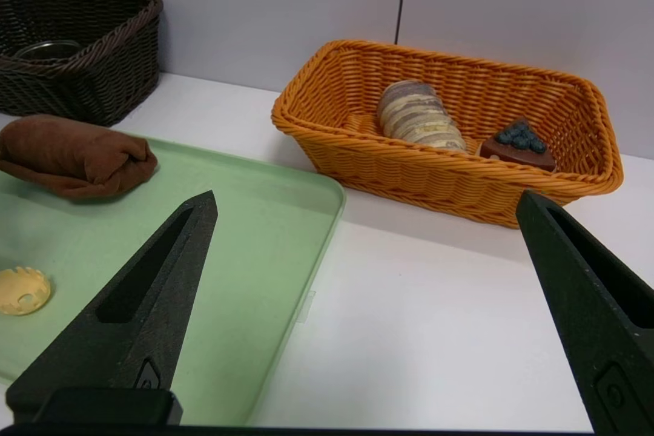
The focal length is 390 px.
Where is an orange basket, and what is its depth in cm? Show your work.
Location: (453, 182)
Edge pixels: (274, 105), (620, 164)
Span in pixels = sqrt((620 - 274)^2 + (164 - 105)^2) = 351 px
Real span: about 29.6 cm
Depth = focal length * real span / span in pixels = 390 * 29.6 / 351 = 32.9 cm
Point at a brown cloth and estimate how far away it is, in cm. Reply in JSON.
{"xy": [87, 161], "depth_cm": 35.3}
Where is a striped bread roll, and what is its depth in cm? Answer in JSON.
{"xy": [415, 122], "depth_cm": 40.0}
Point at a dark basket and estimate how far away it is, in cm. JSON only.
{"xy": [87, 86], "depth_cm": 42.7}
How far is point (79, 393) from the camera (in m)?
0.06
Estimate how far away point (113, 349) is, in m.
0.07
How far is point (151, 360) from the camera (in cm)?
7.4
